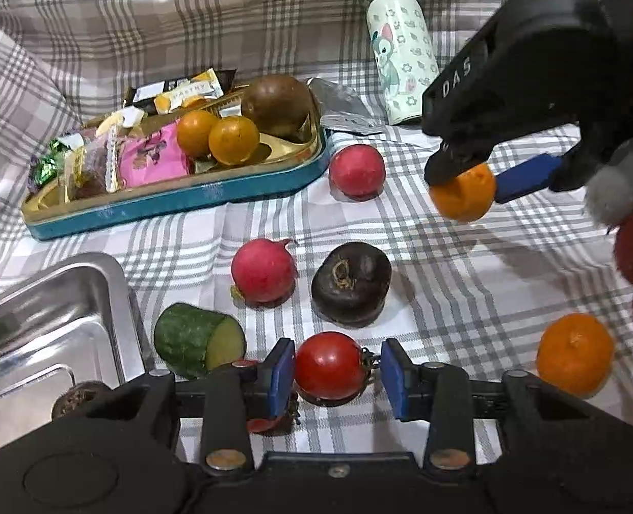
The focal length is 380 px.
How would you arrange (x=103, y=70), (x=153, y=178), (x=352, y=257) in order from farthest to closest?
(x=103, y=70), (x=153, y=178), (x=352, y=257)

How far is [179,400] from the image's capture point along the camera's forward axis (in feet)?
0.303

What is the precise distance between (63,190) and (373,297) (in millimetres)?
289

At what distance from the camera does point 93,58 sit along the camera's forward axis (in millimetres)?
376

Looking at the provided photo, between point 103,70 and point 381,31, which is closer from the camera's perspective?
point 381,31

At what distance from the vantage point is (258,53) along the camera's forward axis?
41.6 centimetres

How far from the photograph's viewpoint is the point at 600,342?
139 mm

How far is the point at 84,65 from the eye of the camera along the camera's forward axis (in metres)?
0.381

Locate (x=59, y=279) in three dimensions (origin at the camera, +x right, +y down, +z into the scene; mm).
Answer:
(-169, 14, 209)

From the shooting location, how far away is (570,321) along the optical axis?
0.155m

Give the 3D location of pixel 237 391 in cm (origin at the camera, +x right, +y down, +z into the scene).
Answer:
(-2.0, 3.3, 8.8)

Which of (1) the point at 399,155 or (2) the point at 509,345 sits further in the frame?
(1) the point at 399,155

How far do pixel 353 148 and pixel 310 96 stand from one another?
89 millimetres

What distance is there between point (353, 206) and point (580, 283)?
0.169m

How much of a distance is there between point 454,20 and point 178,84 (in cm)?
33.4

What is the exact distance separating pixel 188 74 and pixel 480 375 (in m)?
0.446

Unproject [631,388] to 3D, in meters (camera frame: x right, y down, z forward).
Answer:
(0.170, 0.072, 0.145)

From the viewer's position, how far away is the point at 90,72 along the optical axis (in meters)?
0.387

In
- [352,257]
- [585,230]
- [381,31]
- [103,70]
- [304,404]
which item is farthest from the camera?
[103,70]

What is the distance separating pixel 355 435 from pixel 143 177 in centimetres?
24.8

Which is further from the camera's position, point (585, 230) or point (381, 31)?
point (381, 31)

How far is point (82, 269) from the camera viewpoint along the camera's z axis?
0.211 metres

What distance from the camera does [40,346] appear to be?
203 millimetres
